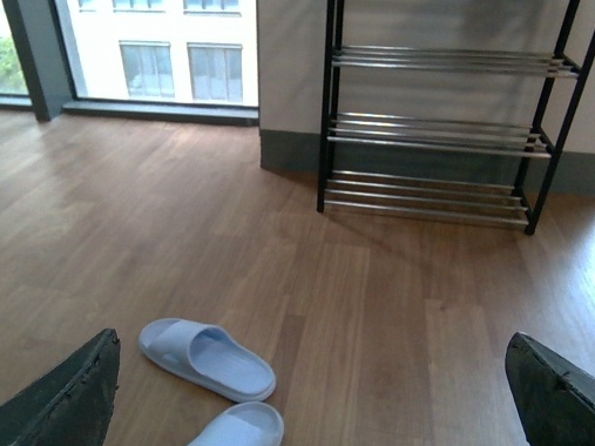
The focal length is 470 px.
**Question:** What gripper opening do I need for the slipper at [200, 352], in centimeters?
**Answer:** Somewhere near 9.0cm.

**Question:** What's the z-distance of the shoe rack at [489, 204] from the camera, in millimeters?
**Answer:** Looks like 1199mm.

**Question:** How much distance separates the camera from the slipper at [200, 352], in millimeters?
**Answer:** Roughly 730mm.

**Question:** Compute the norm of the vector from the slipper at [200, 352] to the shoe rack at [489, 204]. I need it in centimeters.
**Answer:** Best guess: 86.1cm.

